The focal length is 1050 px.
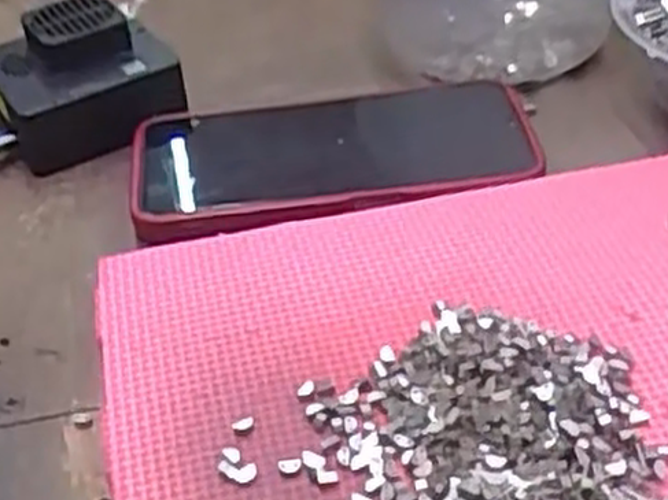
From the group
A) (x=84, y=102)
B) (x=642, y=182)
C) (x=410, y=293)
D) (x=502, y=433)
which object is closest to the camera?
(x=502, y=433)

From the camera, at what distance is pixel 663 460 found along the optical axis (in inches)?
11.89

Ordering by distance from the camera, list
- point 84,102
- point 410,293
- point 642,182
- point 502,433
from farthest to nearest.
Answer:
point 84,102 → point 642,182 → point 410,293 → point 502,433

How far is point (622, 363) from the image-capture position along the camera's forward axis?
1.084 ft

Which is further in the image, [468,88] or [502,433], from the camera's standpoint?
[468,88]

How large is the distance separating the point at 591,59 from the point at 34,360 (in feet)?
0.954

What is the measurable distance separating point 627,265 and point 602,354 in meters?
0.046

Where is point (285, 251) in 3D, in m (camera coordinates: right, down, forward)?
(-0.018, 0.001, 0.391)

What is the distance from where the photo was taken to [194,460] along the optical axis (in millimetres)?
311

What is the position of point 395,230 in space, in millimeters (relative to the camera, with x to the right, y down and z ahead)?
(23, -7, 398)

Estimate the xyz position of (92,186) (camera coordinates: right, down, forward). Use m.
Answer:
(-0.105, -0.027, 0.450)

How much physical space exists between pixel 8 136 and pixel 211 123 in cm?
9.1

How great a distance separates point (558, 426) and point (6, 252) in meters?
0.236

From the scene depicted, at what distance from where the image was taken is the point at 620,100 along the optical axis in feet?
1.618

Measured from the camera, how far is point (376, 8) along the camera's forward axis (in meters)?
0.572

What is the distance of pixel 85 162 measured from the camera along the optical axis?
46.3cm

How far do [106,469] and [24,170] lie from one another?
19.2cm

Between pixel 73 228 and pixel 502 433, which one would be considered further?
pixel 73 228

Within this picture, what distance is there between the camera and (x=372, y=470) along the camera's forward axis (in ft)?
0.987

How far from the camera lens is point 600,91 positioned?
19.53 inches

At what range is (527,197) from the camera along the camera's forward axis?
40.8 cm

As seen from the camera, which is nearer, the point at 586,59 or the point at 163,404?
the point at 163,404

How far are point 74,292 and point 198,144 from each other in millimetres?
101
